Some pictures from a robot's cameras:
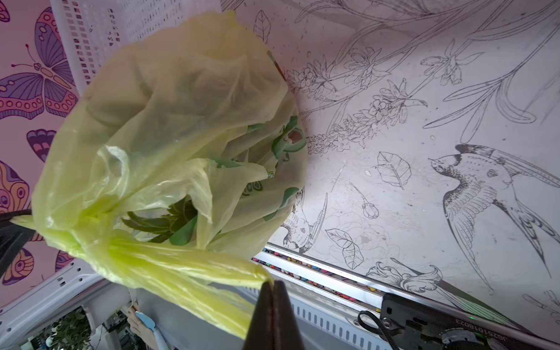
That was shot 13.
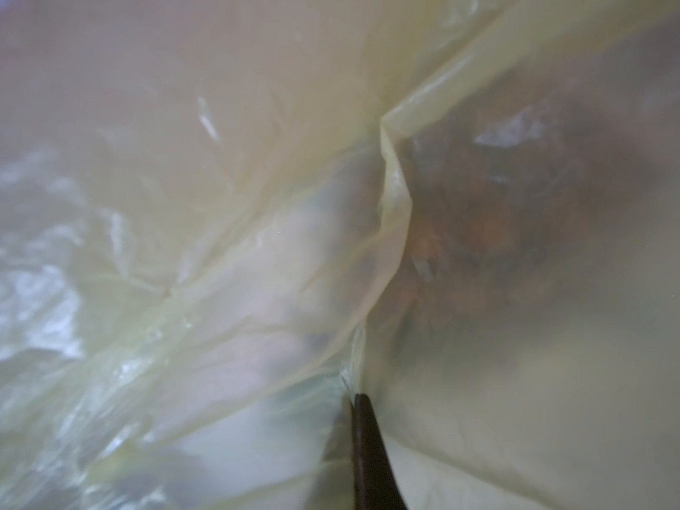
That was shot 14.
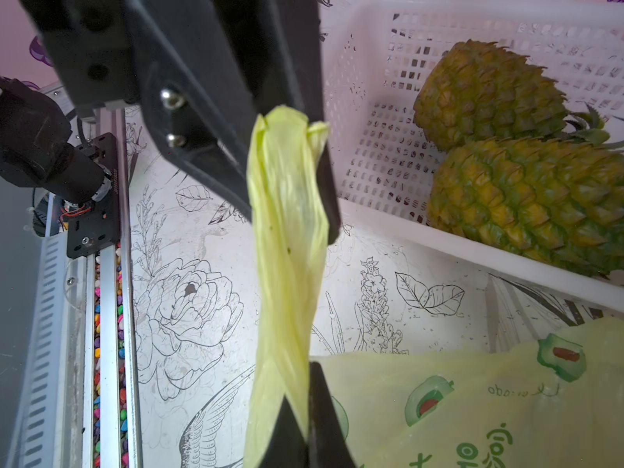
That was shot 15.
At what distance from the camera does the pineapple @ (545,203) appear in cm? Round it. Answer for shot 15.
18 centimeters
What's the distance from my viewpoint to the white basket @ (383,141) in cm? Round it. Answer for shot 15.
35 centimeters
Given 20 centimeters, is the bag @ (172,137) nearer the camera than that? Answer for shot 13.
yes
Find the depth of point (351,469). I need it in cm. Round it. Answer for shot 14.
7 centimeters
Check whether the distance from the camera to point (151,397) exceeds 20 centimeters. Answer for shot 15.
yes
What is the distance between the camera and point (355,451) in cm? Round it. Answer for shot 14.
7 centimeters
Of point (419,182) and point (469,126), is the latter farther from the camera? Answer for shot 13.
no
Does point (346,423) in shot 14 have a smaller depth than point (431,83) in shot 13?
yes
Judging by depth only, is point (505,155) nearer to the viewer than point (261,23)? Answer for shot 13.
yes
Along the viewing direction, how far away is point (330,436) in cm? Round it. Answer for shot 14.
15 centimeters
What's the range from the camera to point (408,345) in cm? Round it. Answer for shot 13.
30 centimeters
